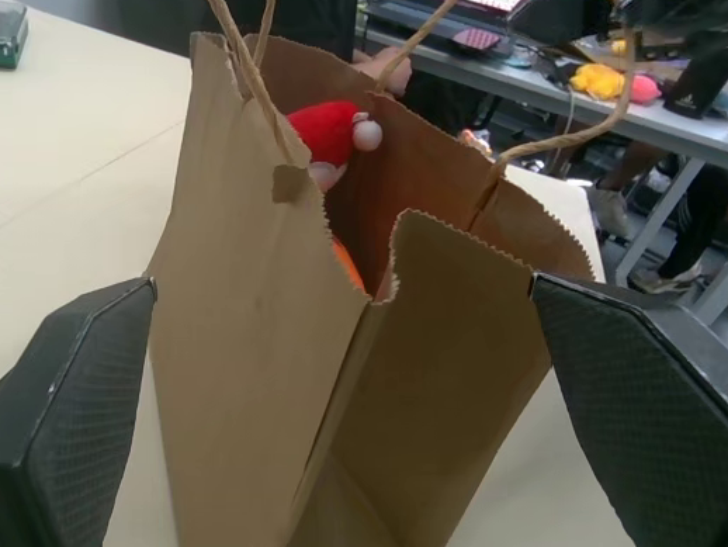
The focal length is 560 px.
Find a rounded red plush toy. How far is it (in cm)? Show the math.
Pixel: (333, 128)
Edge pixels: (306, 107), (349, 156)
Size in the image = √((349 - 306)² + (156 - 107)²) = 65 px
Real size ≈ 3.1 cm
Distance = focal length · real size / size in the image = 560 · 3.1 / 65 = 26.7 cm
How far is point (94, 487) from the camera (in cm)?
7.0
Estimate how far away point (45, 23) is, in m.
0.700
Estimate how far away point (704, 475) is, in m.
0.061
